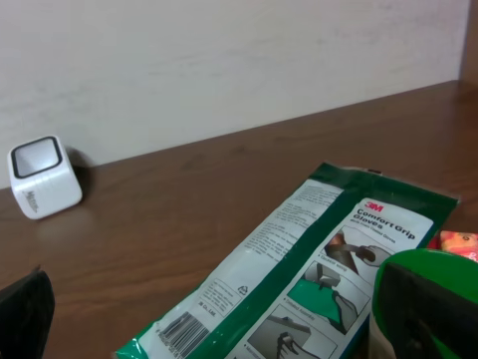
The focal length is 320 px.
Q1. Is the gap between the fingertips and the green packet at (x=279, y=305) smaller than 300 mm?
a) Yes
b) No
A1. a

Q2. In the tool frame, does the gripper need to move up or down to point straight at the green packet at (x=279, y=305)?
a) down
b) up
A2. a

